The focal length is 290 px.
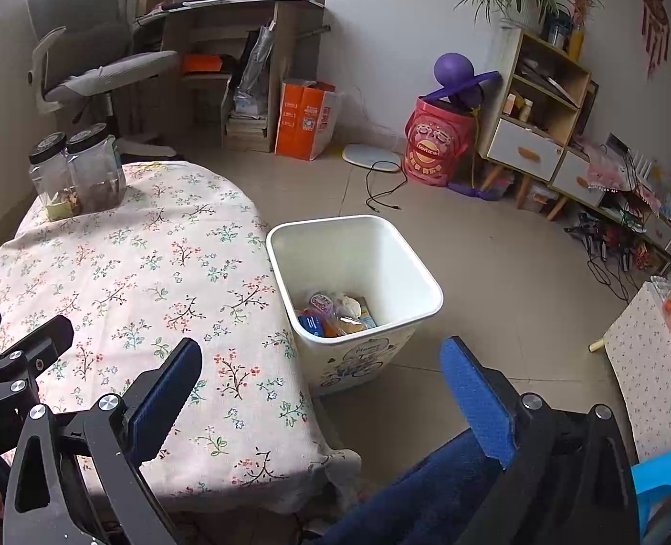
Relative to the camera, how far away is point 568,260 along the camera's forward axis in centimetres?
103.7

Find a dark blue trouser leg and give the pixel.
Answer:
[418, 495]

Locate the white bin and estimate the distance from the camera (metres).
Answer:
(418,276), 0.453 metres

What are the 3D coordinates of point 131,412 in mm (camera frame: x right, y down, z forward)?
(-59, 42, 64)

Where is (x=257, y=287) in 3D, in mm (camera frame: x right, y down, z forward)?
(-103, 21, 383)

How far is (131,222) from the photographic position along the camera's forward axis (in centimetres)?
42.8

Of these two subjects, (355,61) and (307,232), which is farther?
(355,61)

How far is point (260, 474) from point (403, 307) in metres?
0.360

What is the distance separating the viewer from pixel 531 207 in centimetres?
124.1

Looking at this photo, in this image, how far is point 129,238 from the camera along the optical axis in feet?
1.332

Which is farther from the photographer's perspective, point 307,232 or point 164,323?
point 307,232

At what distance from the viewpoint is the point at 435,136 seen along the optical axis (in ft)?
3.508

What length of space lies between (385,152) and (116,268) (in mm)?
1312

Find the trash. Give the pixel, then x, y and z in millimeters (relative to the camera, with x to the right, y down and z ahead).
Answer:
(338, 313), at (5, 77, 548)

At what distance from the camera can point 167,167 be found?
0.555m

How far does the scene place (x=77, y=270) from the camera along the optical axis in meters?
0.340

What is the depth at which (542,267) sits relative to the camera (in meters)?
0.963

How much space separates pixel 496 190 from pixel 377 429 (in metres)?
1.224

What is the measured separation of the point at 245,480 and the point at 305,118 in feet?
3.982

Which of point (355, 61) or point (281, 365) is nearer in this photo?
point (281, 365)
